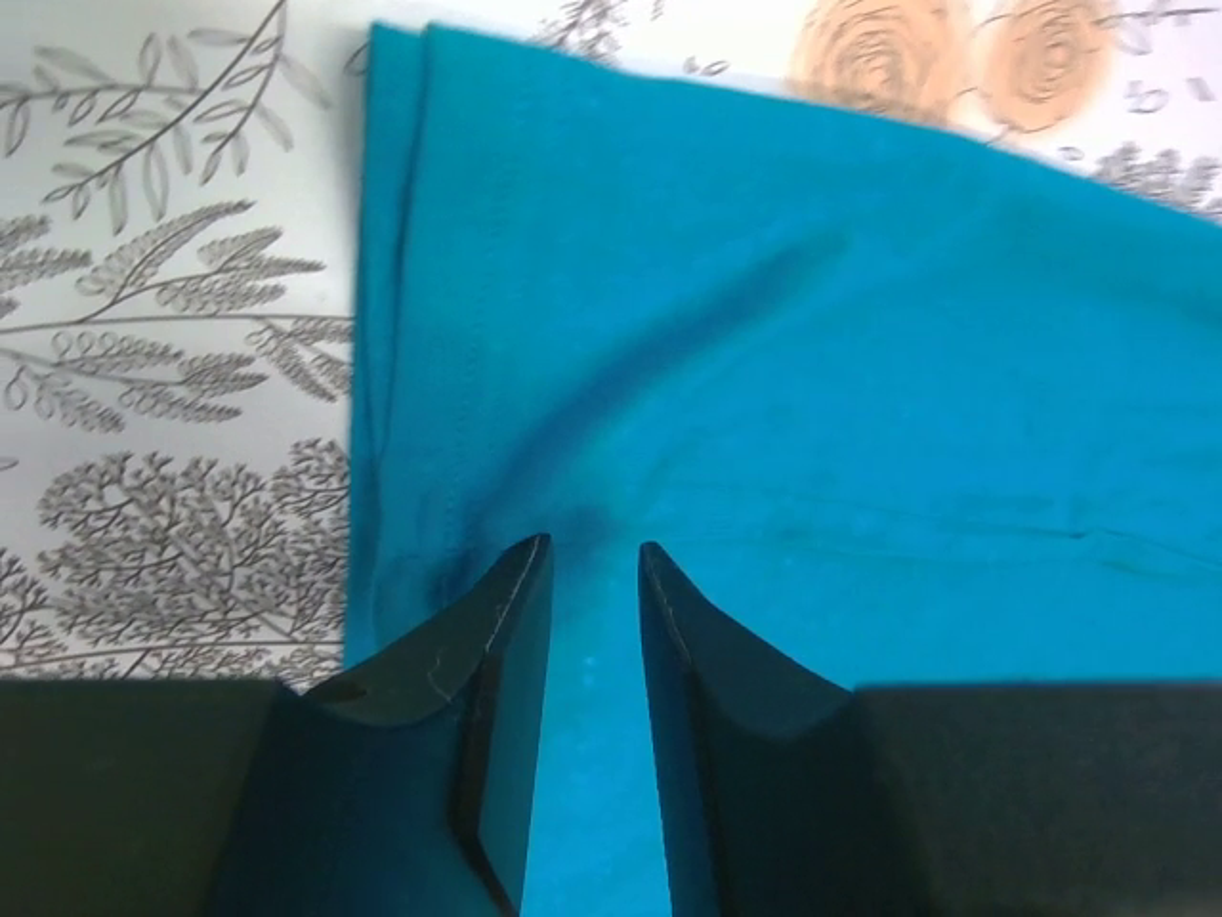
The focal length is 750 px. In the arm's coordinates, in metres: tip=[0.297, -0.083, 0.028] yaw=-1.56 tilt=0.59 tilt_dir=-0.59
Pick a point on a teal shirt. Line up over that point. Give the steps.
Teal shirt: pixel (892, 371)
Where the gripper would land: (571, 531)
Gap right in the image ≈ 0.076 m
Gap up in the image ≈ 0.028 m
Image right, in the arm's axes = (cos(yaw), sin(yaw)) = (cos(-1.56), sin(-1.56)) = (0.011, -1.000)
Image up, in the arm's axes = (-sin(yaw), cos(yaw)) = (1.000, 0.011)
Move = gap right × image right + gap up × image up = 0.076 × (0.011, -1.000) + 0.028 × (1.000, 0.011) = (0.029, -0.076) m
New position = tip + move = (0.297, -0.083) + (0.029, -0.076) = (0.326, -0.159) m
Length of the move = √(0.029² + (-0.076)²) = 0.081 m
Already lined up (within 0.02 m)? 0.081 ≥ 0.02, so no
